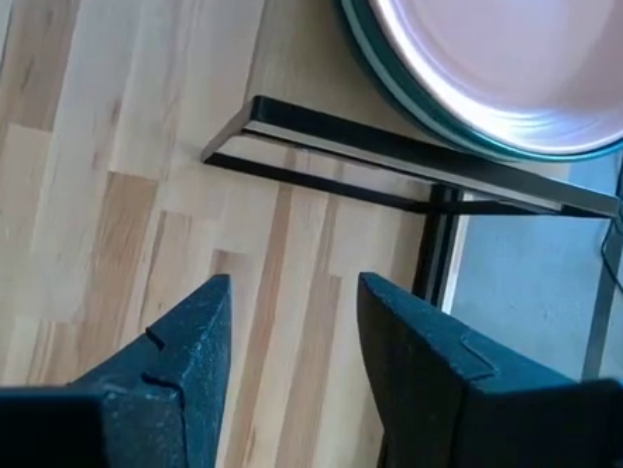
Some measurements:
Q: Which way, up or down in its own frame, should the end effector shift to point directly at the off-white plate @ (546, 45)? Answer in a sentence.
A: The gripper should go up.
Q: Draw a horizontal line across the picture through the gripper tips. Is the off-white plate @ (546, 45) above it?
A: Yes.
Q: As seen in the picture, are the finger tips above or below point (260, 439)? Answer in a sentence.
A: The finger tips appear above point (260, 439) in the picture.
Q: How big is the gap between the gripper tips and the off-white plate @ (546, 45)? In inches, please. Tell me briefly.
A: Close to 7.8 inches.
